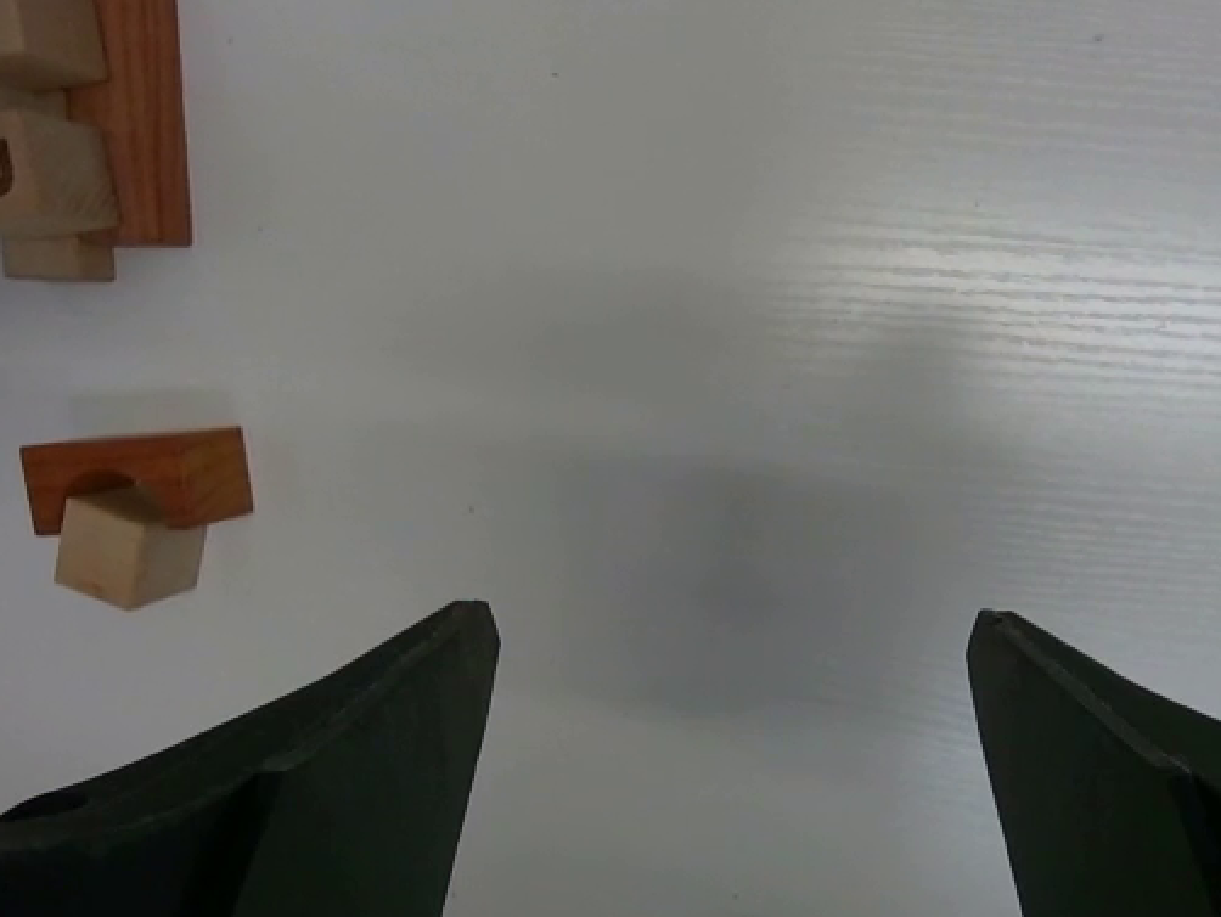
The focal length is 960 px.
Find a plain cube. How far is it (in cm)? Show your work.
Pixel: (122, 555)
Endpoints: (118, 607), (141, 493)
Span in the image = √((141 − 118)² + (607 − 493)²) = 116 px
Actual span ≈ 3.7 cm
Distance = focal length × actual span ÷ span in the image = 960 × 3.7 ÷ 116 = 30.6 cm
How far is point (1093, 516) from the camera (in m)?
0.28
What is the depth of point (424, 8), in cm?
28.8
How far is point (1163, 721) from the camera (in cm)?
9.6
